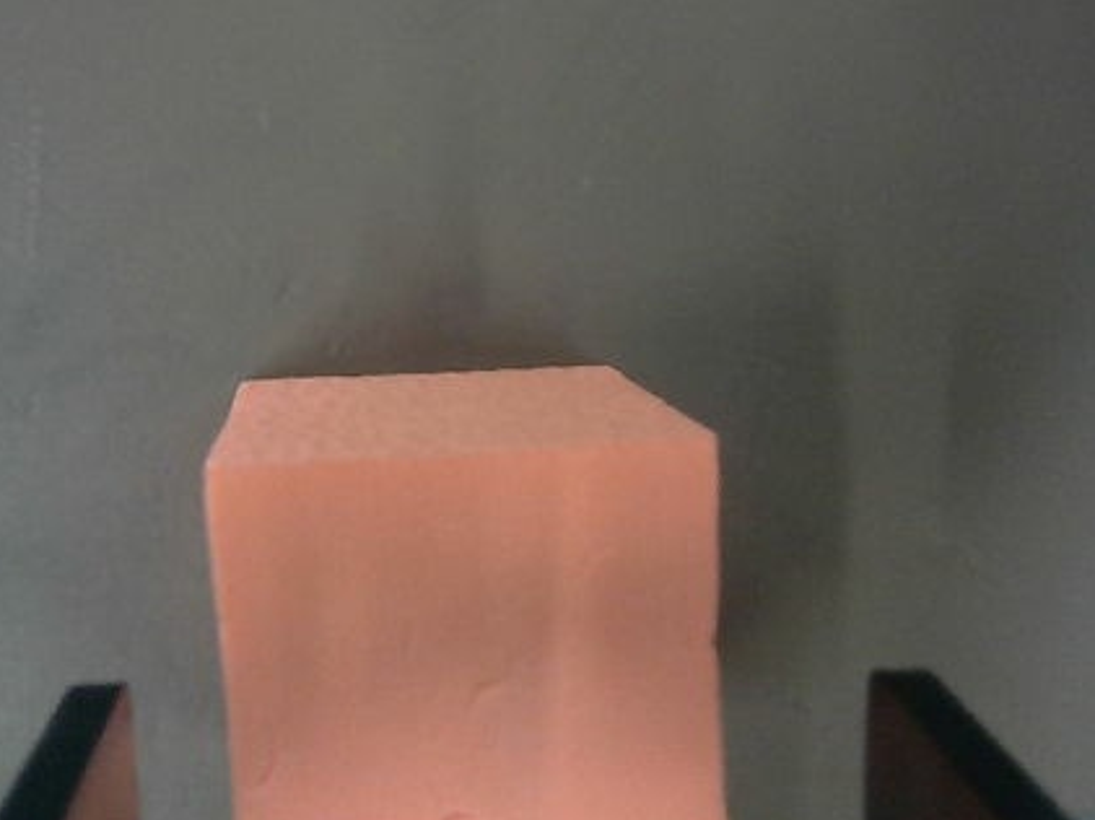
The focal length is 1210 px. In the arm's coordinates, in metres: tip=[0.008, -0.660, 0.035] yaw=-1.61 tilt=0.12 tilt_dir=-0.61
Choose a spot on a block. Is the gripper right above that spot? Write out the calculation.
Block: at (463, 603)
Where the gripper would land: (492, 705)
Offset right in the image ≈ -0.006 m
Offset up in the image ≈ 0.021 m
Image right, in the arm's axes = (cos(yaw), sin(yaw)) = (cos(-1.61), sin(-1.61)) = (-0.039, -0.999)
Image up, in the arm's axes = (-sin(yaw), cos(yaw)) = (0.999, -0.039)
Move = offset right × image right + offset up × image up = -0.006 × (-0.039, -0.999) + 0.021 × (0.999, -0.039) = (0.021, 0.005) m
New position = tip + move = (0.008, -0.660) + (0.021, 0.005) = (0.029, -0.655) m
Length of the move = √(0.021² + 0.005²) = 0.022 m
Lined up (within 0.02 m)? 0.022 ≥ 0.02, so no
